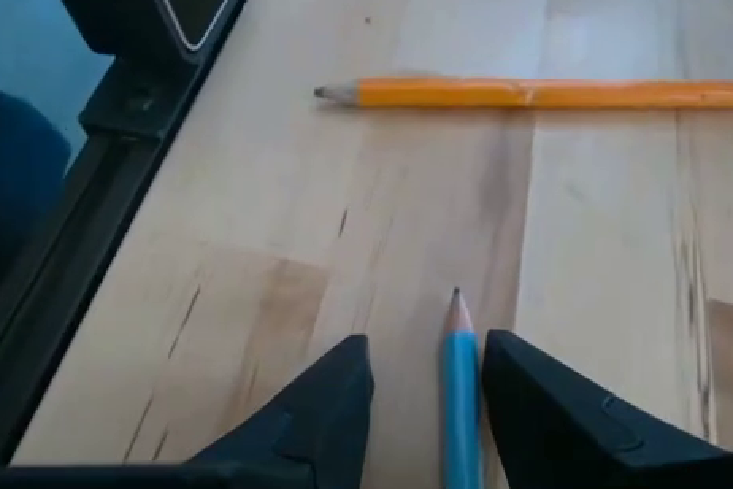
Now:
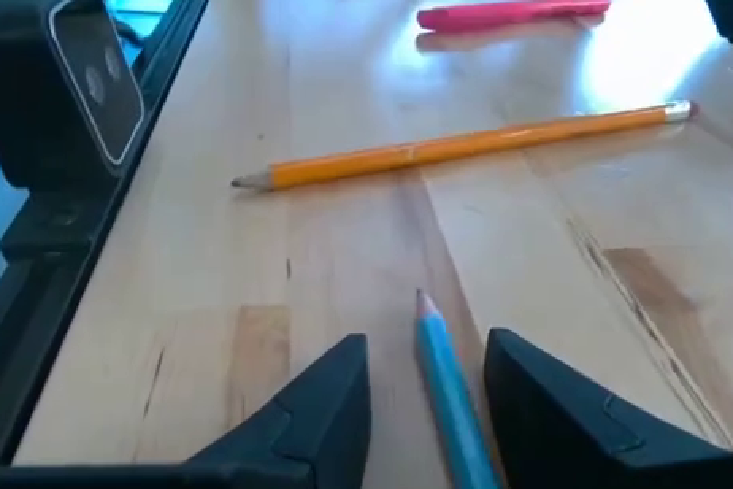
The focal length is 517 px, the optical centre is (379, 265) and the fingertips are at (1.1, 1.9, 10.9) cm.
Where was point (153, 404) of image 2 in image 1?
[177, 348]
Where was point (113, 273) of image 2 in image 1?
[174, 181]
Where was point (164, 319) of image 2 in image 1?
[208, 253]
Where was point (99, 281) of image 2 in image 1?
[158, 190]
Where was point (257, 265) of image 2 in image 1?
[313, 209]
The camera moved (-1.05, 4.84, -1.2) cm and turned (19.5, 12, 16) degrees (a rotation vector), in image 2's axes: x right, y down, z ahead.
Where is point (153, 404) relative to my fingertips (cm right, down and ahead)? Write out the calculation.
Match in image 1: (177, 348)
Lens distortion: small
Without the rotation = (177, 348) rotated by (-19.5, -12, -16) degrees = (64, 659)
Shift in y = 659 - 404 = 255 px
Pixels from centre = 659 - 265 = 394 px
Depth = (focal length * move down - pixels from centre * move ahead) / shift = (517 * 4.84 - 394 * (-1.2)) / 255 = (2502.28 - (-472.8)) / 255 = 2975.08 / 255 = 11.7 cm
Right of the camera = (x - centre x) * depth / focal length = (153 - 379) * 11.7 / 517 = -5.1 cm
Down from the camera = (y - centre y) * depth / focal length = (404 - 265) * 11.7 / 517 = 3.1 cm
Offset = (right, down, depth) - fingertips = (-5.1, 3.1, 11.7) - (1.1, 1.9, 10.9) = (-6.2, 1.2, 0.8) cm
Is that point where the fingertips would close? no
